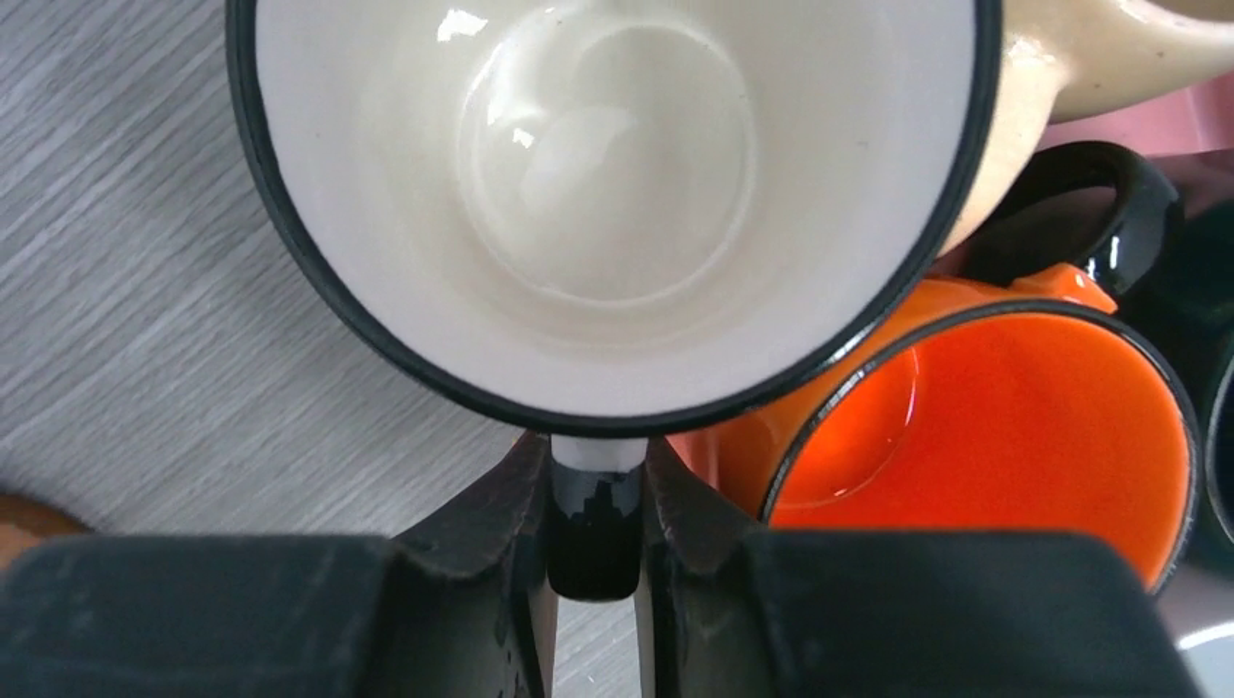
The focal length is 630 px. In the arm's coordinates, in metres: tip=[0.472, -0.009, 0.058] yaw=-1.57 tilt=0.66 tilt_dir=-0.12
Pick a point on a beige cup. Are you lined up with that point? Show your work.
Beige cup: pixel (1099, 54)
Spot straight below the gripper: (596, 433)
Error right in the image ≈ 0.079 m
Error up in the image ≈ 0.076 m
Image right, in the arm's axes = (cos(yaw), sin(yaw)) = (cos(-1.57), sin(-1.57)) = (0.001, -1.000)
Image up, in the arm's axes = (-sin(yaw), cos(yaw)) = (1.000, 0.001)
Move = error right * image right + error up * image up = 0.079 * (0.001, -1.000) + 0.076 * (1.000, 0.001) = (0.076, -0.079) m
Goal = tip + move = (0.472, -0.009) + (0.076, -0.079) = (0.548, -0.088) m
Length of the move = sqrt(0.076^2 + (-0.079)^2) = 0.110 m
Lined up (within 0.02 m)? 0.110 >= 0.02, so no
